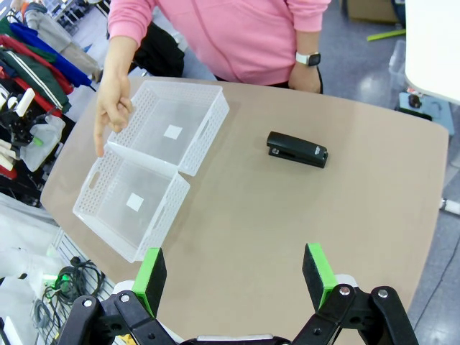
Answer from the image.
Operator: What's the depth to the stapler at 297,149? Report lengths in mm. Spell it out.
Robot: four hundred sixty-seven millimetres
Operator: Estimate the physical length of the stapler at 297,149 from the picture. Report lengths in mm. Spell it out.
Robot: one hundred sixteen millimetres
